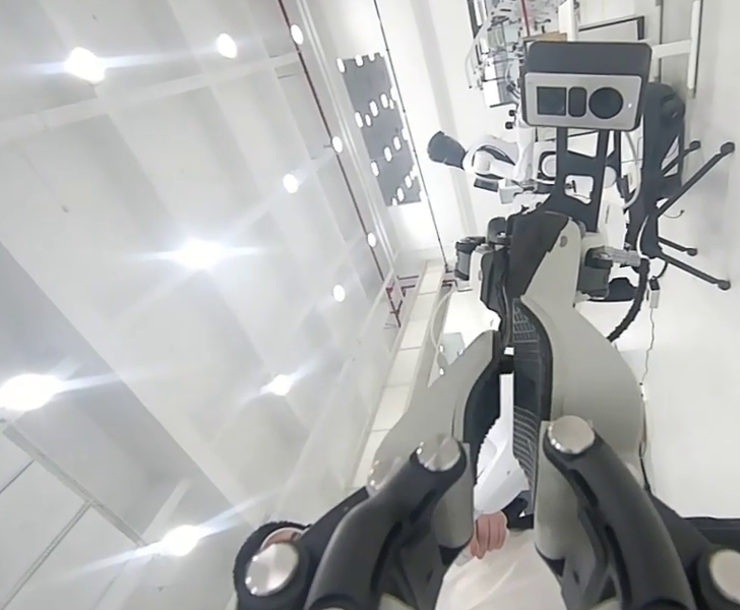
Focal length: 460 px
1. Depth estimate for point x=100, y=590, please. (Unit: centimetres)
399.2 cm.
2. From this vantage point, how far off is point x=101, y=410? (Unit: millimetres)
4360 mm or so.
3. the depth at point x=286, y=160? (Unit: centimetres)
Looks like 624.9 cm.
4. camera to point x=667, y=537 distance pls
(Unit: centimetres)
That's 6.0 cm.
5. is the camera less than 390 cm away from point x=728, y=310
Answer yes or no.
Yes.
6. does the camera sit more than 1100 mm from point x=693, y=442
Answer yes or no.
Yes.
